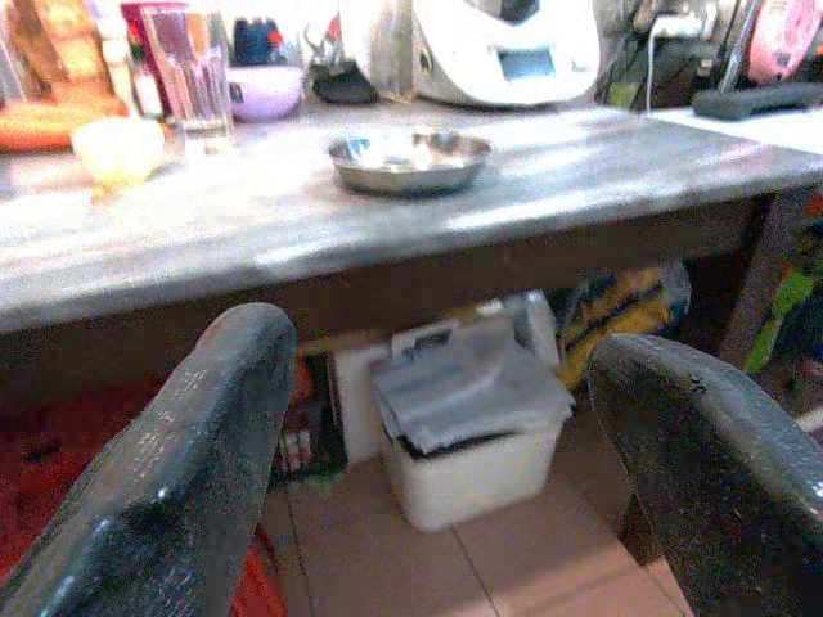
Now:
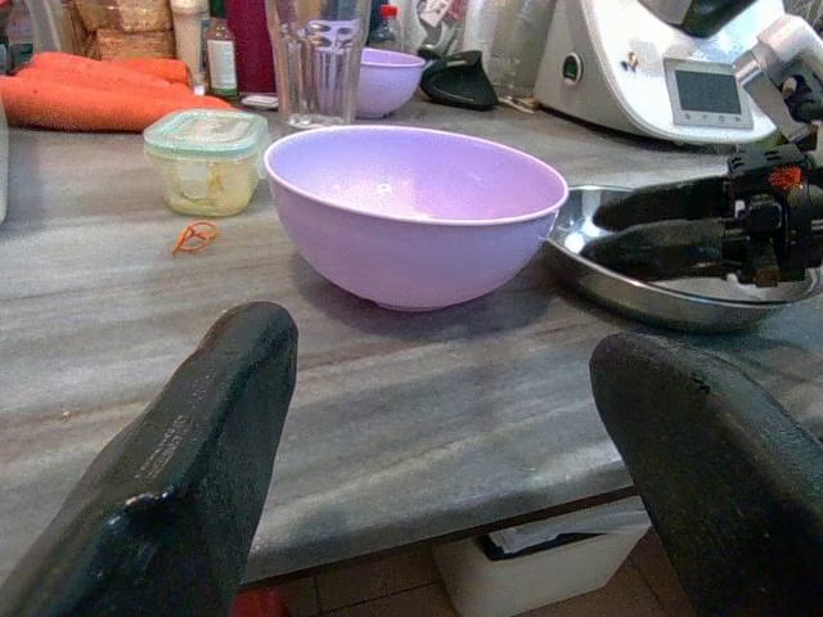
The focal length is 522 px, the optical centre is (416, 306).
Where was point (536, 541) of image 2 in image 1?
[451, 441]
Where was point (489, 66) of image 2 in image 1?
[371, 70]
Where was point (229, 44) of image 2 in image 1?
[151, 80]
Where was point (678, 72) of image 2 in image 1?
[500, 53]
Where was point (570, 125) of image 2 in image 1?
[431, 106]
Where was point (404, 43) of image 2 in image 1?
[298, 61]
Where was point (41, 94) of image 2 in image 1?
[12, 130]
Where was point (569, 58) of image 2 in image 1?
[422, 55]
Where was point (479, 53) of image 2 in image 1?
[355, 62]
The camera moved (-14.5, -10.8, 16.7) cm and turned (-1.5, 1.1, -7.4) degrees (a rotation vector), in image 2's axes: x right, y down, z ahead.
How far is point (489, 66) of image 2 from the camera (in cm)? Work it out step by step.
In image 1: (371, 70)
Lens distortion: small
Without the rotation = (371, 70) rotated by (1.5, -1.1, 7.4) degrees = (392, 48)
Parallax in x = 392 - 489 = -97 px
Pixels from centre = 392 - 416 = -24 px
Depth = (focal length × move right - pixels from centre × move ahead) / parallax = (522 × (-14.5) - (-24) × 16.7) / (-97) = (-7569 - (-400.8)) / (-97) = -7168.2 / (-97) = 73.9 cm
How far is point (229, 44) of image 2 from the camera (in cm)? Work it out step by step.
In image 1: (151, 80)
Lens distortion: small
Without the rotation = (151, 80) rotated by (1.5, -1.1, 7.4) degrees = (168, 28)
Parallax in x = 168 - 229 = -61 px
Pixels from centre = 168 - 416 = -248 px
Depth = (focal length × move right - pixels from centre × move ahead) / parallax = (522 × (-14.5) - (-248) × 16.7) / (-61) = (-7569 - (-4141.6)) / (-61) = -3427.4 / (-61) = 56.2 cm
